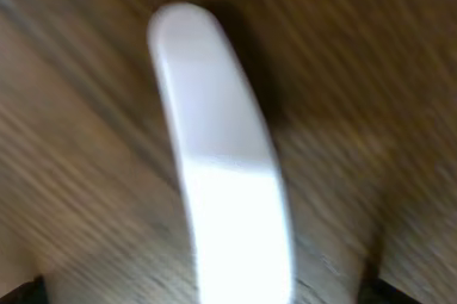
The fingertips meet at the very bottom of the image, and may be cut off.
Prompt: Where do I need to move, side to side and up and down, to be pointing at the knife at (223,199)?
Response: right by 4 mm, then up by 28 mm

